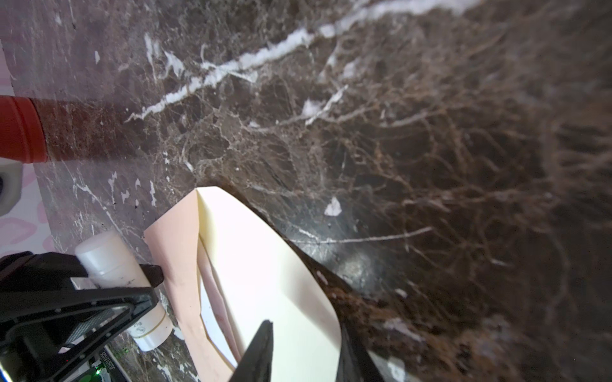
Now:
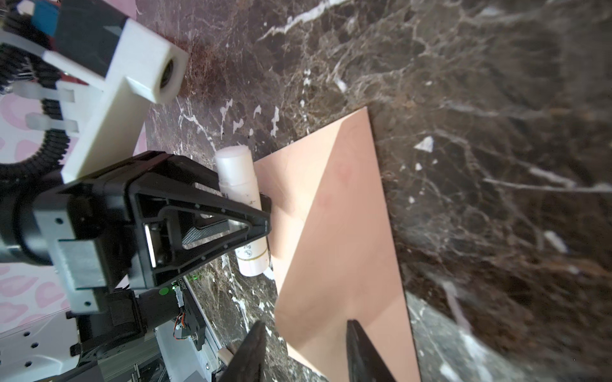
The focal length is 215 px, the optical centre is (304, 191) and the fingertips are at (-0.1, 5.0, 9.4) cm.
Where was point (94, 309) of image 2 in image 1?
out of view
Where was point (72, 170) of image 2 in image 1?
out of view
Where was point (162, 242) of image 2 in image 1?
[23, 360]
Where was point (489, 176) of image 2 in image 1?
[282, 235]
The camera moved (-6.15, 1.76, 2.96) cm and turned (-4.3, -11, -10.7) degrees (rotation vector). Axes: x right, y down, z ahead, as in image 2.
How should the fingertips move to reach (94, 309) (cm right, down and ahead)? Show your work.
Match in image 1: out of view, so can't triangulate
Estimated depth ≈ 10.7 cm
Right of the camera ≈ -10.5 cm
Down from the camera ≈ 5.5 cm
Offset = (right, down, depth) − fingertips = (-10.5, 5.5, 10.7) − (-0.1, 5.0, 9.4) = (-10.4, 0.5, 1.3) cm
Between the fingers? no
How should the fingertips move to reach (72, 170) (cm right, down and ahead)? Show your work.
Match in image 1: out of view, so can't triangulate
Estimated depth ≈ 10.9 cm
Right of the camera = (x − centre x) × depth ÷ focal length = (72 − 304) × 10.9 ÷ 215 = -11.8 cm
Down from the camera = (y − centre y) × depth ÷ focal length = (170 − 191) × 10.9 ÷ 215 = -1.1 cm
Offset = (right, down, depth) − fingertips = (-11.8, -1.1, 10.9) − (-0.1, 5.0, 9.4) = (-11.7, -6.1, 1.5) cm
Between the fingers? no
